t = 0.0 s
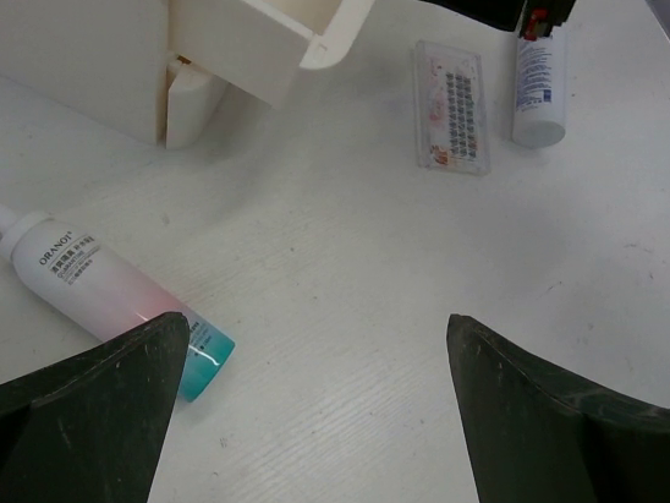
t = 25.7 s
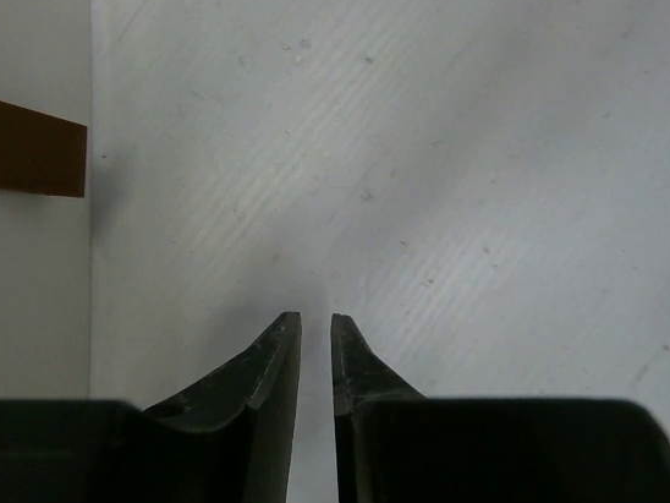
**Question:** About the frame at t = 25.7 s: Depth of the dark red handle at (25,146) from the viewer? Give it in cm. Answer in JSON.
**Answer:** {"answer_cm": 11.6}

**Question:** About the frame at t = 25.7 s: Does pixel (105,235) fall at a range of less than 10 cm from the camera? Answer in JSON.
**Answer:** {"answer": false}

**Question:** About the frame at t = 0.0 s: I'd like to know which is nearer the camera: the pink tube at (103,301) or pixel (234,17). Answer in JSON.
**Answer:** {"answer": "pixel (234,17)"}

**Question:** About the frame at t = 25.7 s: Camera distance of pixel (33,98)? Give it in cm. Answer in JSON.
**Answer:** {"answer_cm": 12.6}

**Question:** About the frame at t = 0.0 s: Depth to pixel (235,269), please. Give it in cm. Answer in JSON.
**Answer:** {"answer_cm": 33.2}

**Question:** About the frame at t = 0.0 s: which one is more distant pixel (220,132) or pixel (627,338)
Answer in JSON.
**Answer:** {"answer": "pixel (627,338)"}

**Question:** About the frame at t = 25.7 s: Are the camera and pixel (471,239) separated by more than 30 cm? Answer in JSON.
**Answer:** {"answer": false}

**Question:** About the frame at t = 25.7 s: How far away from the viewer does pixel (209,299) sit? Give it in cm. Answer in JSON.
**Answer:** {"answer_cm": 17.0}

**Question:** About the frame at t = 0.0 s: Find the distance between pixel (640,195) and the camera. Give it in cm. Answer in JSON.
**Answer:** {"answer_cm": 49.1}

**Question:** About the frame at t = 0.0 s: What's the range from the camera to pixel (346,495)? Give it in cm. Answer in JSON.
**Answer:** {"answer_cm": 31.9}

